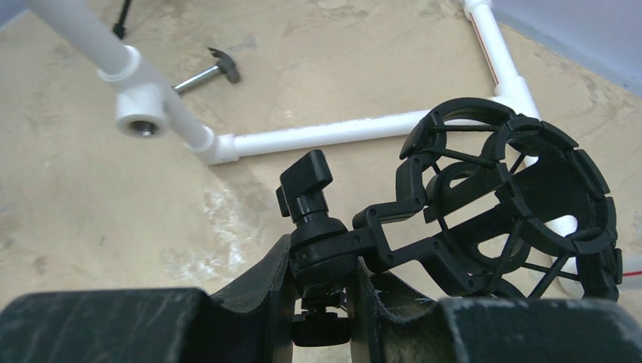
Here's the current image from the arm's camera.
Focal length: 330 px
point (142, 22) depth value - 51 centimeters
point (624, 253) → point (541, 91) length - 20 centimeters
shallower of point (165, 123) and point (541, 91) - Point (165, 123)
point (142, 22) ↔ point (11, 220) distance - 33 centimeters
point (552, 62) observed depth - 42 centimeters
